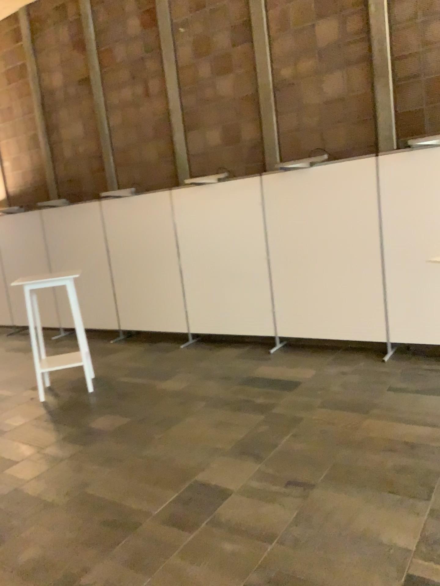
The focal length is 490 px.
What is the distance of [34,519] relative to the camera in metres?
2.78

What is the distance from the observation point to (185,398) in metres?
4.34

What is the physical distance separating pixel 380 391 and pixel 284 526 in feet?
5.97

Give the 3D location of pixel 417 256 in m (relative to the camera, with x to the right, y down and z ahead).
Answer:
(1.84, -0.28, 4.56)

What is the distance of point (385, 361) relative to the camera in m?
4.61

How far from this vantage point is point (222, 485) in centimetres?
291

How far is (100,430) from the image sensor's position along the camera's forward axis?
3.88m

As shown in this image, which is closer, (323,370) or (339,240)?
(323,370)

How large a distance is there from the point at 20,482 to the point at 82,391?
1.61m

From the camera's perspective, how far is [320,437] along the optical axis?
3.35m

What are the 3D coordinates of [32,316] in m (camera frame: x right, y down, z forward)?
(-1.75, 0.27, 4.59)

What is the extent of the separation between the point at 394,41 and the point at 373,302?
2427 millimetres

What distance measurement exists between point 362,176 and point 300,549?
346cm

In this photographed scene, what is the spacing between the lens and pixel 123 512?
9.03 feet

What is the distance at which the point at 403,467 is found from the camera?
2869 millimetres

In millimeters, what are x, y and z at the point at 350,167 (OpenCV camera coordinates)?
(1273, -1156, 4734)

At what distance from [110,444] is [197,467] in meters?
0.81

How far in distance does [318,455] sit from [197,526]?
95 centimetres

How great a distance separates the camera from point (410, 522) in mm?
2396
